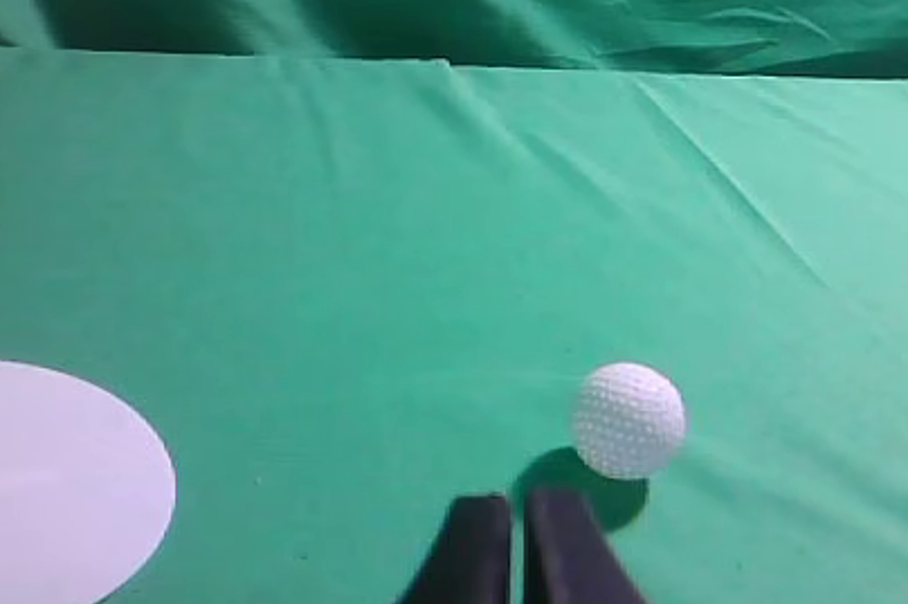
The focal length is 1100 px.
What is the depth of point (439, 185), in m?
0.578
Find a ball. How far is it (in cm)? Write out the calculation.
Pixel: (628, 425)
Edge pixels: (629, 362), (629, 479)
Size in the image = 479 - 362 = 117 px
Actual size: about 4.0 cm
Depth = focal length * actual size / size in the image = 1100 * 4.0 / 117 = 37.6 cm
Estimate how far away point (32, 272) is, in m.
0.455
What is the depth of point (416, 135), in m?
0.632
